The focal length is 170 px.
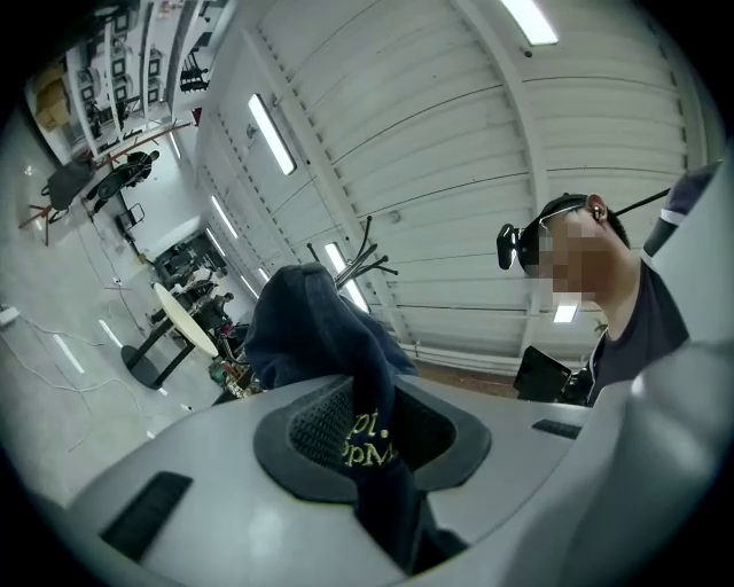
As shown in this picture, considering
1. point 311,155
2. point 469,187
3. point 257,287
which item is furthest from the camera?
point 257,287

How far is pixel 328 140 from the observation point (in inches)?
60.30

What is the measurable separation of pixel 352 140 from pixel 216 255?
567.8cm

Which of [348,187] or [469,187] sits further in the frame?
[348,187]

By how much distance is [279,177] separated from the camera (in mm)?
2197

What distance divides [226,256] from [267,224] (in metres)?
3.32

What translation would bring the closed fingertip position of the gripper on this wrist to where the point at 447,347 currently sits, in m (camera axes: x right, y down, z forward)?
(1.354, 0.917, 2.593)

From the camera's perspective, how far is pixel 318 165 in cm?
161.7

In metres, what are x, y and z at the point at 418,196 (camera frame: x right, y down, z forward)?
(0.494, -0.915, 1.533)

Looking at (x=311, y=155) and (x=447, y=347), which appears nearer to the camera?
(x=311, y=155)

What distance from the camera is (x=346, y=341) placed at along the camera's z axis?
0.335 ft

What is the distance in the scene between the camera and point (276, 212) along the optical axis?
9.054 ft

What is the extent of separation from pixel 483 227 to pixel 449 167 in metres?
0.62

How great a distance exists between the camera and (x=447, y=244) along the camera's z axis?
1.69 metres

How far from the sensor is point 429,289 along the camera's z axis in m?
2.19

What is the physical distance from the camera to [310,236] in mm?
2730

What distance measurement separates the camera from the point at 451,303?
215.0 cm

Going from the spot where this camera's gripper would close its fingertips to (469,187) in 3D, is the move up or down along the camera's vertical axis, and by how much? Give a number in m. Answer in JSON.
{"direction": "up", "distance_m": 0.945}

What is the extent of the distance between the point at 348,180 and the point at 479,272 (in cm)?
177.8

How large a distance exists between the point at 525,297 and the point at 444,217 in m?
1.27

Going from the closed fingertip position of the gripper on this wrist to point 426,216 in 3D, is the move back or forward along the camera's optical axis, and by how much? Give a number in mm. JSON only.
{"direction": "forward", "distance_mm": 1513}

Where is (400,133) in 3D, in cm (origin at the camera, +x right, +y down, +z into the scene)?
(29.9, -139.7, 121.5)

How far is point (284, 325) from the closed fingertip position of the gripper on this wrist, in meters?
0.07

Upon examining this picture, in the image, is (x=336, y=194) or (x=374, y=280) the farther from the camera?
(x=374, y=280)

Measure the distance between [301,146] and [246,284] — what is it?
5543mm

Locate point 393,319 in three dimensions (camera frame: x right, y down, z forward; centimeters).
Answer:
(42.4, 45.4, 270.2)

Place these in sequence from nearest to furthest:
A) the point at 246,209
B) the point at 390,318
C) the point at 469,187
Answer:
the point at 469,187 → the point at 390,318 → the point at 246,209
